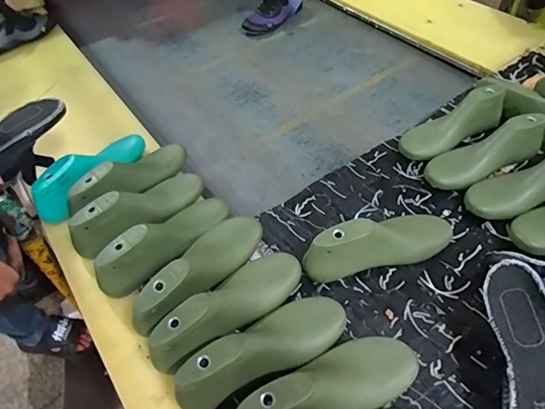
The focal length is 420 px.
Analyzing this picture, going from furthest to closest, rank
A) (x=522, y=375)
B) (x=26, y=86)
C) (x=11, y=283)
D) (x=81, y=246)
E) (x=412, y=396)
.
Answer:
(x=26, y=86)
(x=11, y=283)
(x=81, y=246)
(x=412, y=396)
(x=522, y=375)

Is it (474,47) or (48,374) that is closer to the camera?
(474,47)

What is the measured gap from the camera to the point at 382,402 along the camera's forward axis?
1.722ft

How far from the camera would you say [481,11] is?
1.155 metres

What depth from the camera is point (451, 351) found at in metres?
0.586

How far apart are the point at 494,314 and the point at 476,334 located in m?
0.063

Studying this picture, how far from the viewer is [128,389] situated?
1.850 ft

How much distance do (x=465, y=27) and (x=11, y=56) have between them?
47.98 inches

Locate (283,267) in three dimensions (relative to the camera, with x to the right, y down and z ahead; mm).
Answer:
(16, 91, 634)

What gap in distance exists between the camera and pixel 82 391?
3.950 ft

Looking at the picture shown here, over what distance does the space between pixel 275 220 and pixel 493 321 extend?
0.345m

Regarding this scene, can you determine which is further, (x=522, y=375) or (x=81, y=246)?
(x=81, y=246)

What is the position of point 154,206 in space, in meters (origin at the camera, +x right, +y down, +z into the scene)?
(-0.199, 0.003, 0.702)

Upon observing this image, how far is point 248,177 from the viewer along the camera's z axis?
34.41 inches

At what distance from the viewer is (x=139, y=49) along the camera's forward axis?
116.4 centimetres

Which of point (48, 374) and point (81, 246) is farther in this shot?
point (48, 374)

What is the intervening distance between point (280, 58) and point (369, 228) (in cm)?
68.5

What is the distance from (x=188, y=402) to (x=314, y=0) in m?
1.179

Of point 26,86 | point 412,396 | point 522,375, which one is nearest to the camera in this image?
point 522,375

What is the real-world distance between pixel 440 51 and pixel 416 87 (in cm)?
16.7

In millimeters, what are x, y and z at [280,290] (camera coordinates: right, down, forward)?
(11, 121, 610)

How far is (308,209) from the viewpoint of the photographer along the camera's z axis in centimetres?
74.4

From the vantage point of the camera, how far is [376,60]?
109.4 cm
